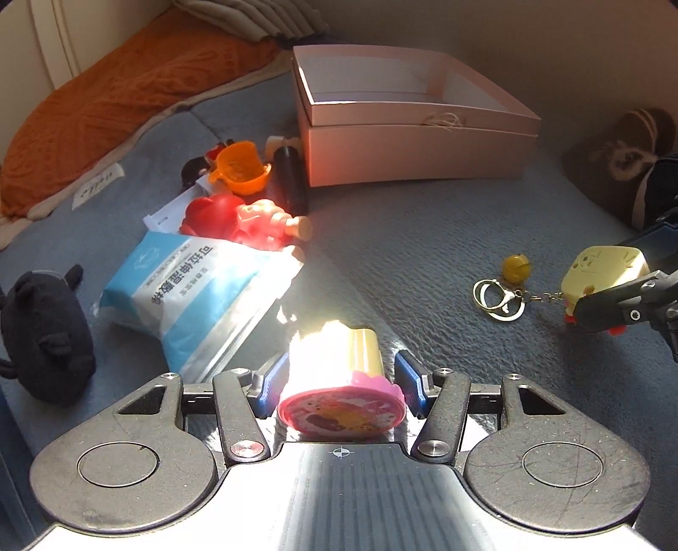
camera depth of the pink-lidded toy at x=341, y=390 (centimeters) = 10.0
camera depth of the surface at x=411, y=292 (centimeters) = 18.7
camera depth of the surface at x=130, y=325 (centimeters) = 16.8
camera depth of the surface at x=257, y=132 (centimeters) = 32.2
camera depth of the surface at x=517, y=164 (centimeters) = 23.7
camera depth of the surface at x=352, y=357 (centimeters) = 11.6
